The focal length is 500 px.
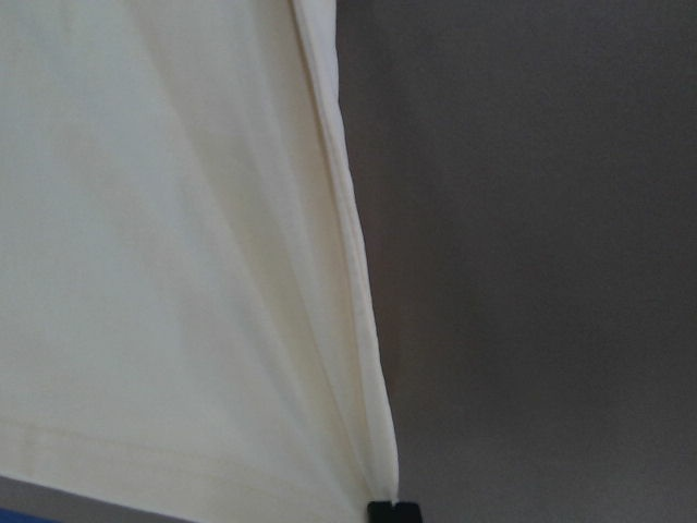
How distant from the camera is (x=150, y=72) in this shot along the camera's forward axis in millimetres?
200

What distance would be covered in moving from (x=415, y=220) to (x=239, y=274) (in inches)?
2.90

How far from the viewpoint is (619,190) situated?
0.565 feet

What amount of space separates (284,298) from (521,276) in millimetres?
89

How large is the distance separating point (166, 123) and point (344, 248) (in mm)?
89

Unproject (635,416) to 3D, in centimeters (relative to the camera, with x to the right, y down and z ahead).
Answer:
(10.3, 5.6, 18.1)

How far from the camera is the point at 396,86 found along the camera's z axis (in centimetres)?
18.4

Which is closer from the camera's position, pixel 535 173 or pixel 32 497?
pixel 535 173

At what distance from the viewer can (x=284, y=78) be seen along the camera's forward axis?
182mm

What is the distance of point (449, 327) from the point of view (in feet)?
0.629

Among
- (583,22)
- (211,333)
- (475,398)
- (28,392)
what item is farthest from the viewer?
(28,392)

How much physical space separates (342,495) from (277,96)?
14.5cm

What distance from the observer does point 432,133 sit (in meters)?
0.184

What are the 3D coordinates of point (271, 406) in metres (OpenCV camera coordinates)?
(-0.032, 0.060, 0.205)

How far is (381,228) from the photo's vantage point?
7.57 inches

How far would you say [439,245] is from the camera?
0.188 m

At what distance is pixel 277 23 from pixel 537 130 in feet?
0.326

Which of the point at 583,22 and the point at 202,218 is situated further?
the point at 202,218

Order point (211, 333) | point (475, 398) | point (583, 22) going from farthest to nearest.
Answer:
point (211, 333), point (475, 398), point (583, 22)

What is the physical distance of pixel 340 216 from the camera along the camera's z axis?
0.609 ft

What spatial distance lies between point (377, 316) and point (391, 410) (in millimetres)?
39

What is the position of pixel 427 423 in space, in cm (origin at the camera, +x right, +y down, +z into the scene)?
(3.1, 6.5, 19.9)

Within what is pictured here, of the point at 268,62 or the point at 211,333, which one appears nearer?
the point at 268,62
